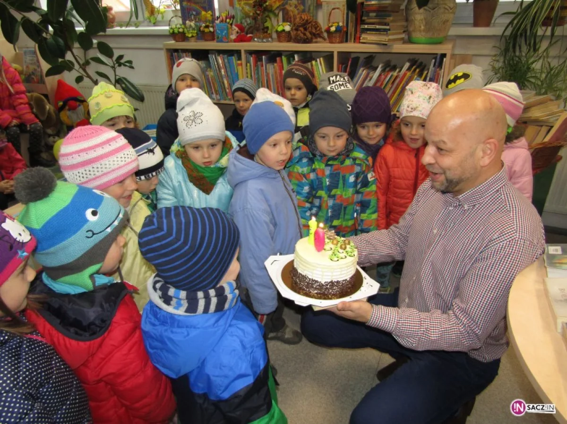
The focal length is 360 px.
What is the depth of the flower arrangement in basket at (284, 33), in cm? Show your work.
Edge pixels: (284, 22), (284, 42)
Actual span: about 20.1 cm
Span in pixels = 42 - 22 = 20 px
Depth = focal length * actual span / span in pixels = 360 * 20.1 / 20 = 361.8 cm
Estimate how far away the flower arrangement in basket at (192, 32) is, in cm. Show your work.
Edge pixels: (191, 21), (191, 41)
Actual span: about 22.7 cm
Span in pixels = 41 - 21 = 20 px
Depth = focal length * actual span / span in pixels = 360 * 22.7 / 20 = 408.6 cm
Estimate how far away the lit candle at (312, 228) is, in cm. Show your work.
Edge pixels: (313, 216), (312, 245)
Actual span: about 12.7 cm
Span in pixels = sqrt((313 - 312)^2 + (245 - 216)^2) = 29 px
Depth = focal length * actual span / span in pixels = 360 * 12.7 / 29 = 157.7 cm
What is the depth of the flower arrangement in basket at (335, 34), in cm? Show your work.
Edge pixels: (335, 22), (335, 43)
Actual span: about 19.7 cm
Span in pixels = 43 - 22 = 21 px
Depth = focal length * actual span / span in pixels = 360 * 19.7 / 21 = 337.7 cm
